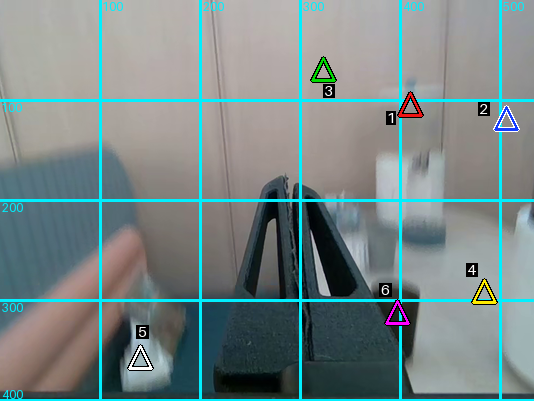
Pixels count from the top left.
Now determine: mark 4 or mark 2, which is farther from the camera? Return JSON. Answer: {"result": "mark 2"}
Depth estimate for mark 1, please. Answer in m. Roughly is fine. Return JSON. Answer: {"result_m": 1.3}
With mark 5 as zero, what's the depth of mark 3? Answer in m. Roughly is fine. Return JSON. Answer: {"result_m": 0.3}
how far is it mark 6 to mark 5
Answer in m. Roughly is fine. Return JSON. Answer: {"result_m": 0.7}
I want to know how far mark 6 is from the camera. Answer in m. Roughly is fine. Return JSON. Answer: {"result_m": 0.6}
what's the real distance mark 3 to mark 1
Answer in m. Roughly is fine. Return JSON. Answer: {"result_m": 0.3}
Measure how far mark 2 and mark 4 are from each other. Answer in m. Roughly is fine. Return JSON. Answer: {"result_m": 0.9}
